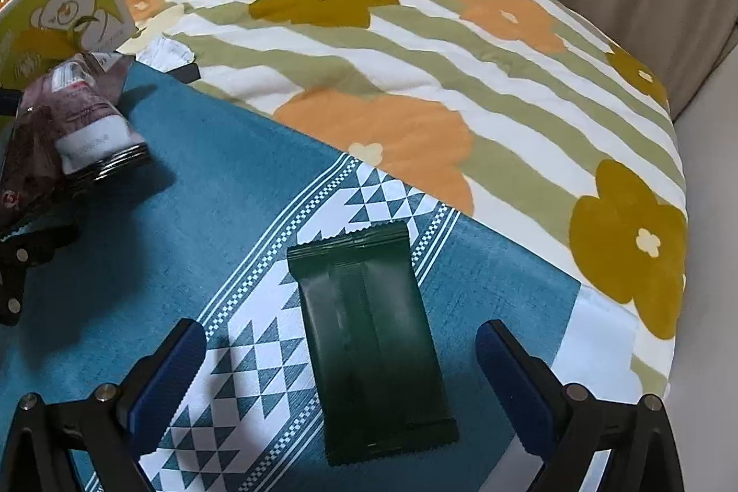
the dark green snack bar observed depth (mm) = 126
gripper opening for the dark green snack bar (mm) = 50
